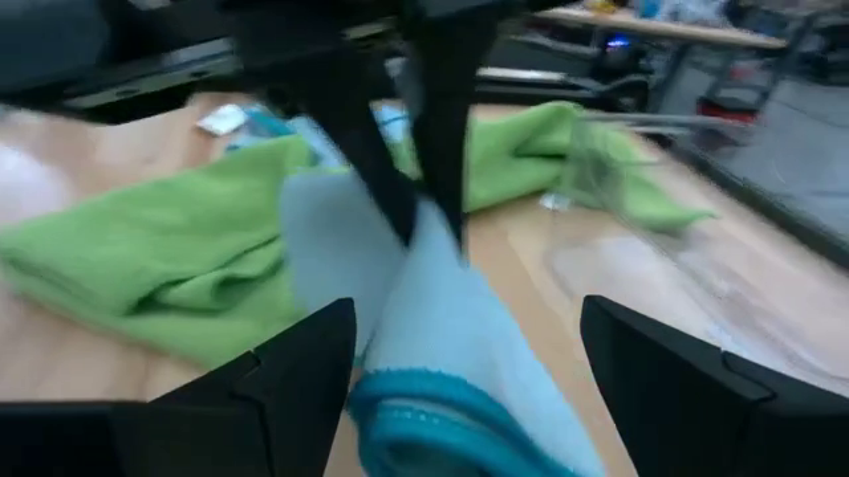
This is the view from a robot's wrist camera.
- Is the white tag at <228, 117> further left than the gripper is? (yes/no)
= Yes.
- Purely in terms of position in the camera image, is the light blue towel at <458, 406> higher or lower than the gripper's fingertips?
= Lower.
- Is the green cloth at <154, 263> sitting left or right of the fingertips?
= left
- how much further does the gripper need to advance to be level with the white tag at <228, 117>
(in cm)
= 35.8
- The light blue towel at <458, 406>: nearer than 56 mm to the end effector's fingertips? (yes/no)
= Yes.
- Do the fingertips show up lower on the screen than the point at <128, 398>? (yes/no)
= No.
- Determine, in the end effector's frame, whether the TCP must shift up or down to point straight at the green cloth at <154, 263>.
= down
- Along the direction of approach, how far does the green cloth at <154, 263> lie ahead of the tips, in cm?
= 13.0
